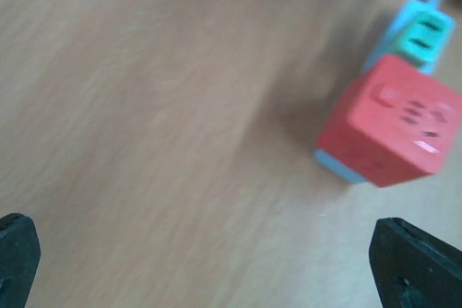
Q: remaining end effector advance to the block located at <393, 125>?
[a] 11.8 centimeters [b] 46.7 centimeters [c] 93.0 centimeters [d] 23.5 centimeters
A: a
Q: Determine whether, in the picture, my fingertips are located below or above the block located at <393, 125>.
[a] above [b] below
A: b
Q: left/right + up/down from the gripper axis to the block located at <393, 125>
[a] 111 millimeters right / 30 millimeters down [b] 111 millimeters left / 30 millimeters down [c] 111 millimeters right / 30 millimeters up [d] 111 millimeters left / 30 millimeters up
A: a
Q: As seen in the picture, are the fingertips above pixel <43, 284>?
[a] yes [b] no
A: a
